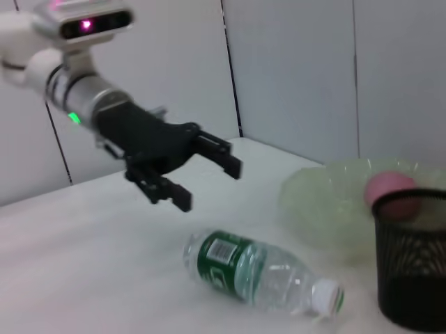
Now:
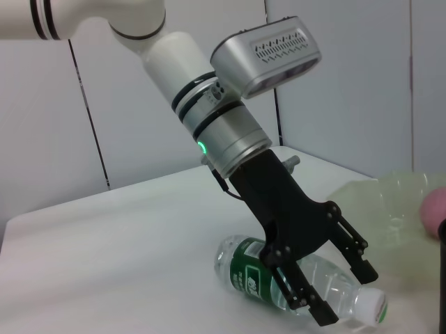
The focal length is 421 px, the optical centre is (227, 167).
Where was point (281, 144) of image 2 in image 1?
[241, 135]
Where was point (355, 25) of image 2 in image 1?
[303, 21]
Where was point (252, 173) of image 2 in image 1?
moved
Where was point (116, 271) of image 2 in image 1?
[81, 262]
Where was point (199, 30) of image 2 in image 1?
[156, 26]
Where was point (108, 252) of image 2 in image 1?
[72, 245]
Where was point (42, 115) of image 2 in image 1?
[0, 112]
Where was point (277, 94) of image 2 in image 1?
[235, 88]
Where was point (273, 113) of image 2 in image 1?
[232, 106]
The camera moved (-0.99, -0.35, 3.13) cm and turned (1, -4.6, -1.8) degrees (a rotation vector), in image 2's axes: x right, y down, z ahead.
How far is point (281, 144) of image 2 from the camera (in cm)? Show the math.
In image 1: (241, 135)
Lens distortion: small
Corrected for the turn = (241, 135) rotated by (-1, 4.6, 1.8) degrees = (276, 143)
Parallax in x = 276 − 281 = -5 px, too small to triangulate
Depth ≈ 100.2 cm
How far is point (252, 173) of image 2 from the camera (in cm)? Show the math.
In image 1: it moved, so can't triangulate
Depth ≈ 34.1 cm
